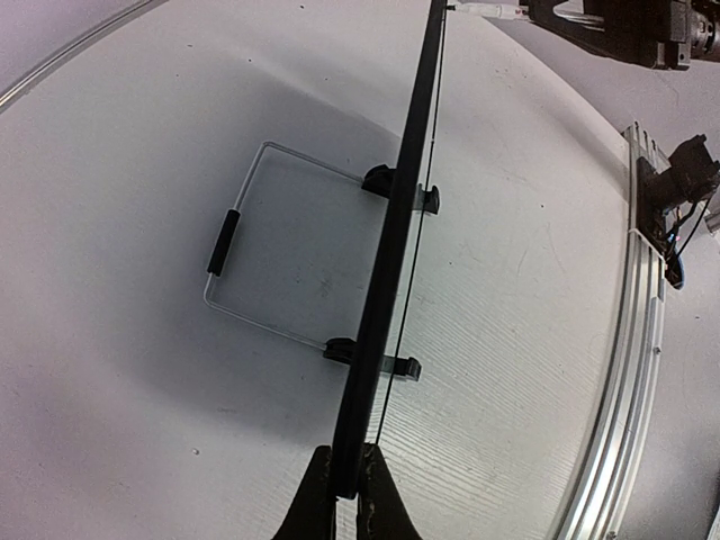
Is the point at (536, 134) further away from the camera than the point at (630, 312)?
yep
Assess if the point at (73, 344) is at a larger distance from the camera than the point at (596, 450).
nope
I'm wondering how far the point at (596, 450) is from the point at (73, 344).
approximately 49.3 cm
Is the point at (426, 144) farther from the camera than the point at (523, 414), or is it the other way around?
the point at (426, 144)
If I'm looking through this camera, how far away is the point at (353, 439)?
approximately 7.2 cm
